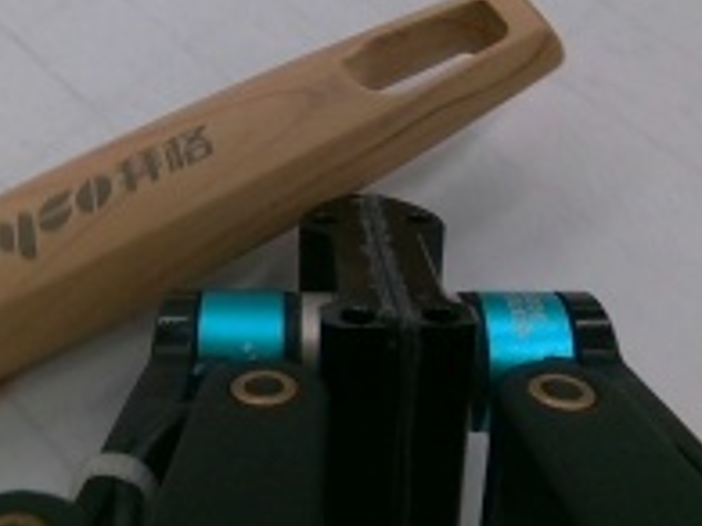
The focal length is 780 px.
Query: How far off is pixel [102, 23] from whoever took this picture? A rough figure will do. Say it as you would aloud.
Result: fourteen centimetres
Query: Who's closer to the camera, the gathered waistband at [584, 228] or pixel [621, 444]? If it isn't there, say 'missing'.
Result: missing
